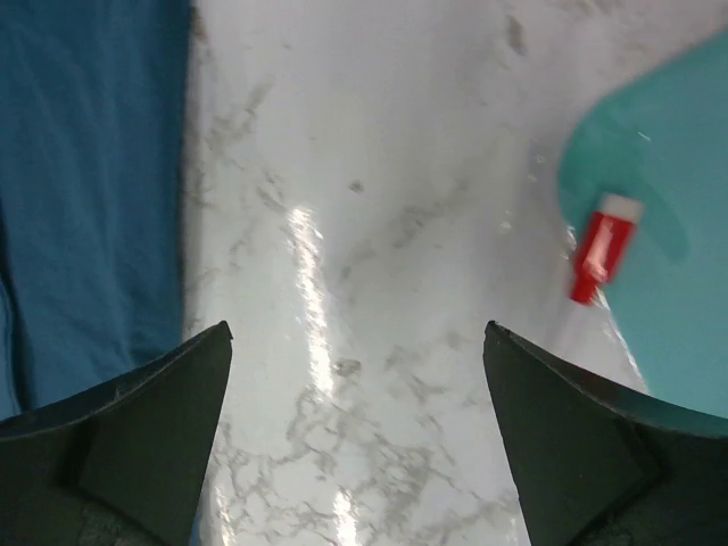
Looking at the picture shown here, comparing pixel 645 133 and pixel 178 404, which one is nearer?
pixel 178 404

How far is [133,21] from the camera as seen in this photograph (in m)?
0.183

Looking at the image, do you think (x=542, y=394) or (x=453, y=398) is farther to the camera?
(x=453, y=398)

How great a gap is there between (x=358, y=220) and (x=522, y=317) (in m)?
0.079

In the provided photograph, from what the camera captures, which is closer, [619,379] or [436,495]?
[619,379]

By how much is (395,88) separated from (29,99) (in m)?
0.171

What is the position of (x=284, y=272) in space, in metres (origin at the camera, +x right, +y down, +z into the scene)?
(-0.035, -0.001, 0.203)

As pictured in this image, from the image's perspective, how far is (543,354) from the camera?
0.374 ft

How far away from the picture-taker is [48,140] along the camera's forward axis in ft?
0.676

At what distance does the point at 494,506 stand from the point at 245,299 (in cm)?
15.2

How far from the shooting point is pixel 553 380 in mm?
97

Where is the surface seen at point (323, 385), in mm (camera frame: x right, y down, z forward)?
(-18, 53, 211)

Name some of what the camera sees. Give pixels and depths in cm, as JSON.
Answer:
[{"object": "red-capped pen", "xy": [603, 245], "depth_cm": 16.2}, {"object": "blue shirt", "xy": [91, 171], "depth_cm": 20.2}]

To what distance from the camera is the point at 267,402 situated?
0.725 feet

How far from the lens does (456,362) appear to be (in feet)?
0.637

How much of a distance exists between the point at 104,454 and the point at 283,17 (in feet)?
0.553

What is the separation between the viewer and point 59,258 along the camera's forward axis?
219mm

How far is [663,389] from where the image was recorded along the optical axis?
17.7 cm
